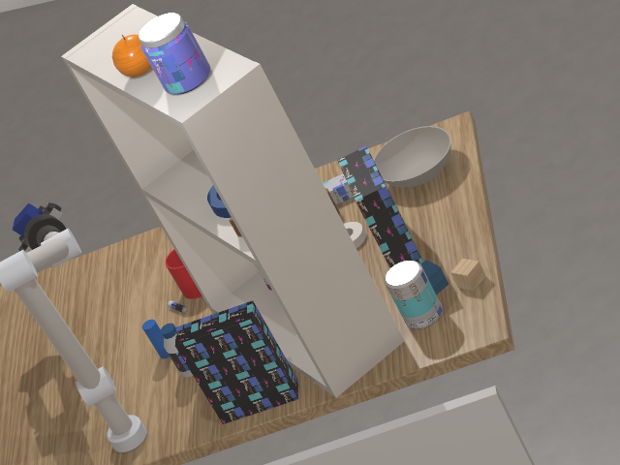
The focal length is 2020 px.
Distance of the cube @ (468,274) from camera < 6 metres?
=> yes
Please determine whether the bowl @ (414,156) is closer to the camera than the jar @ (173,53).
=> no
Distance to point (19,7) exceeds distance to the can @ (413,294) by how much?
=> around 3.88 metres
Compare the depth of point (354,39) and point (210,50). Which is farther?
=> point (354,39)
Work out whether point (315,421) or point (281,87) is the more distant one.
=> point (281,87)
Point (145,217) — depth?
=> around 6.03 metres
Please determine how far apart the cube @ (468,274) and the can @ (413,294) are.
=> around 0.12 metres
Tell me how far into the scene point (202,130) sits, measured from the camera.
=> around 3.32 metres
